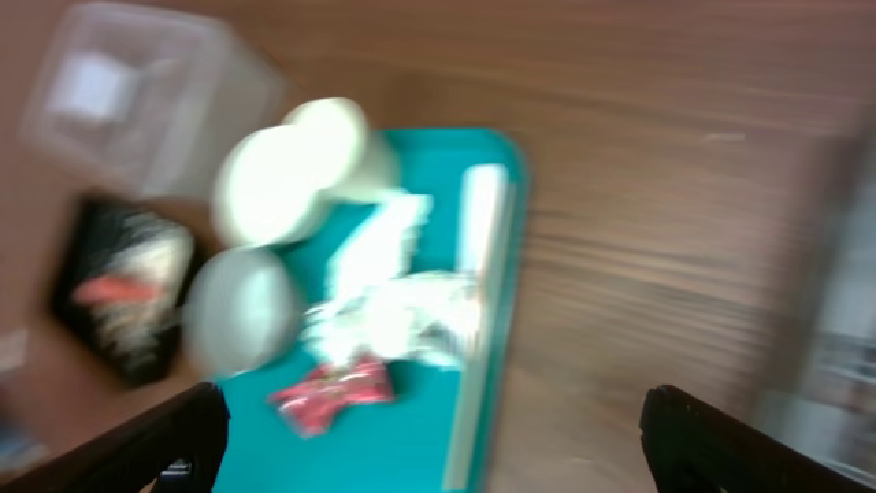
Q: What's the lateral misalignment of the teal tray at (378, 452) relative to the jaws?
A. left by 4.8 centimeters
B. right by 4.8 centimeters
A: A.
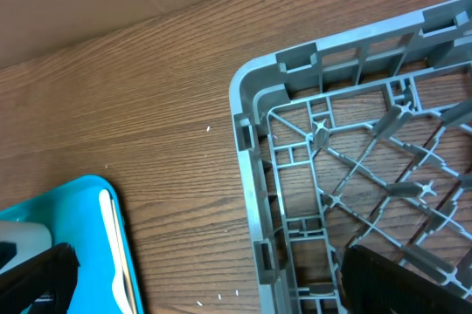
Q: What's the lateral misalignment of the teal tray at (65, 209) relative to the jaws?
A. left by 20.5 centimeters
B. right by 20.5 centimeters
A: A.
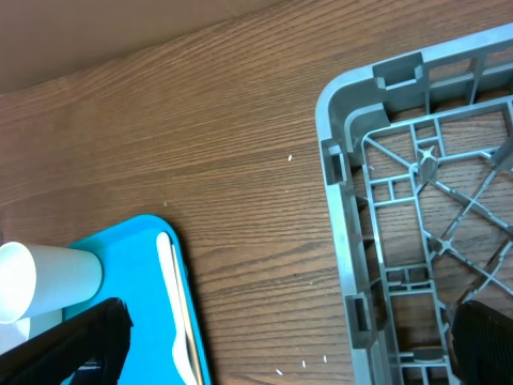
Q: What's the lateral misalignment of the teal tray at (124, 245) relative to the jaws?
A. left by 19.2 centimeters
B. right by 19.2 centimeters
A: A.
